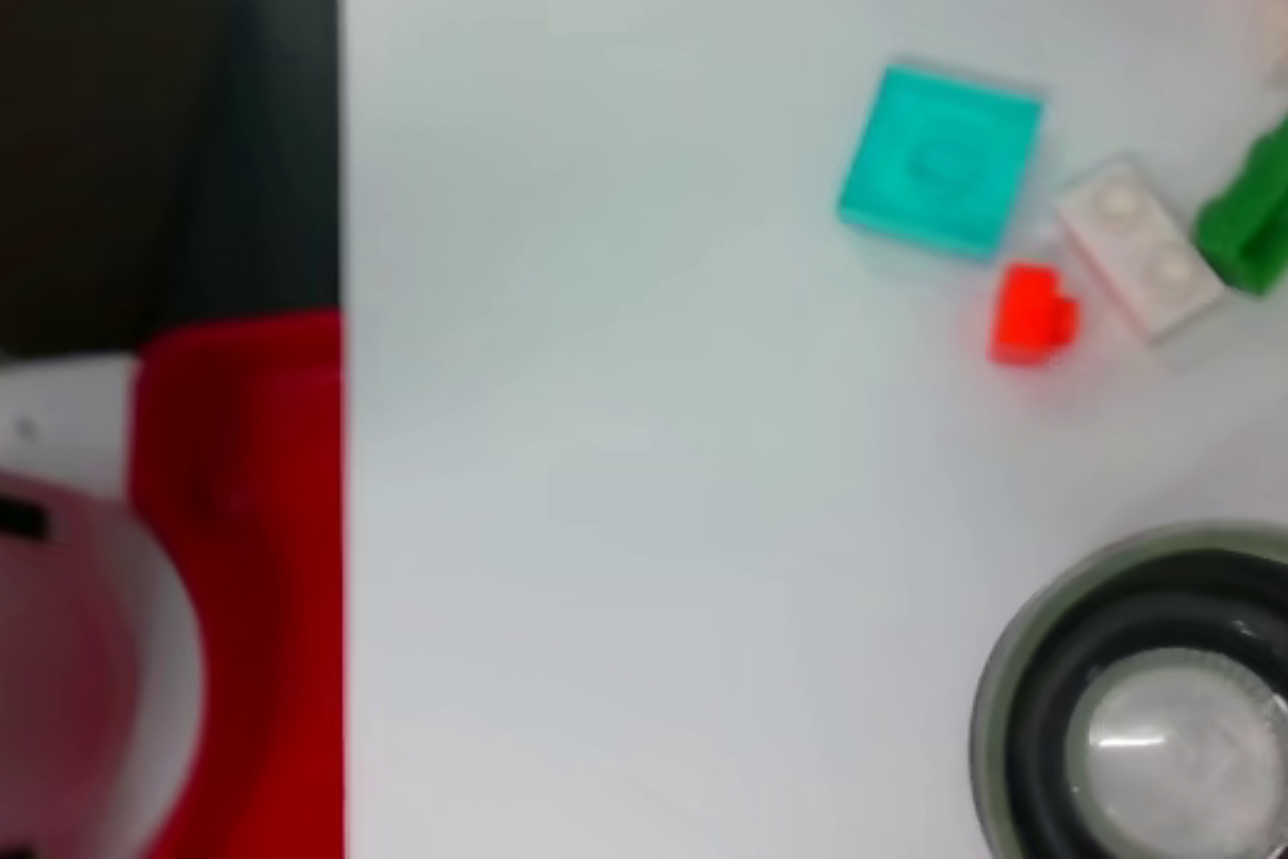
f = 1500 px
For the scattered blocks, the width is 3.2cm.
